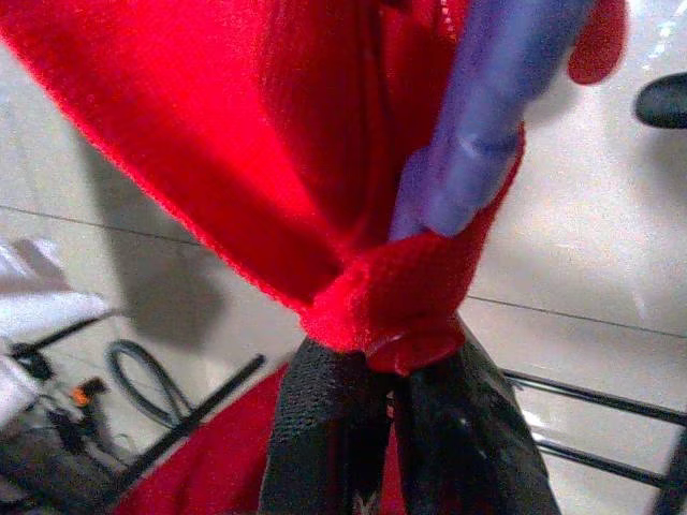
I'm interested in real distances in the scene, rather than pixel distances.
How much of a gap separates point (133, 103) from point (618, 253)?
0.710 metres

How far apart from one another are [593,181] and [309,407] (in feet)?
2.177

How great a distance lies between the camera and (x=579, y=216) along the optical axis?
635mm

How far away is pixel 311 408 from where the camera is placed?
6.2 cm

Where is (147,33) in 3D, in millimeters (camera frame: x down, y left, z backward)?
(-38, 33, -72)

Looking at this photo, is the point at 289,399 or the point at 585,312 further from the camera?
the point at 585,312

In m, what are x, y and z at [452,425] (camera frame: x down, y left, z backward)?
(0.023, -0.015, -0.060)

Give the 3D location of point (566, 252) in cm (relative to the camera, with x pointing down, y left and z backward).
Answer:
(-1.2, -33.7, -66.4)

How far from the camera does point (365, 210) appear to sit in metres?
0.067

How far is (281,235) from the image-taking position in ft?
0.229

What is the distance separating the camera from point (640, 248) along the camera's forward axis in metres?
0.617

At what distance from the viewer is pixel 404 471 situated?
0.211ft

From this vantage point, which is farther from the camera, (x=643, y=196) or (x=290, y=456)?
(x=643, y=196)

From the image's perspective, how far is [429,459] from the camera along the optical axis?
0.061m

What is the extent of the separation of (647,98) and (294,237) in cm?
64.1

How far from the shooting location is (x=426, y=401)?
0.062 meters

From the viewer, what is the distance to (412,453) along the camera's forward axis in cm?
6.3

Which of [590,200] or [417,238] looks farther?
[590,200]

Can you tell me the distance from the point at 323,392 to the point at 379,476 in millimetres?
16

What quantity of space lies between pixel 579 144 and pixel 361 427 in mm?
651
